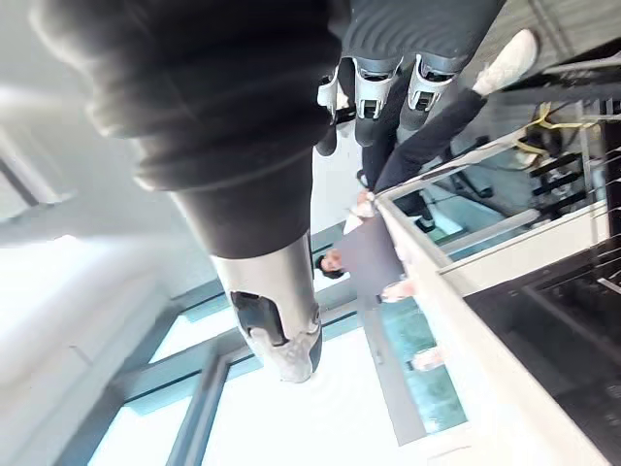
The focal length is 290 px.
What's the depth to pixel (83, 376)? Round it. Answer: approx. 202cm
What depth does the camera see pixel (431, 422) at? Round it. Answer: approx. 147cm
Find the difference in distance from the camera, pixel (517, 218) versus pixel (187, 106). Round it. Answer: approx. 90cm
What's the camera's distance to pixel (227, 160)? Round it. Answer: approx. 7cm
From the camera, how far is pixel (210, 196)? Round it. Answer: approx. 7cm
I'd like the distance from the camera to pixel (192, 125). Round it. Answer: approx. 6cm
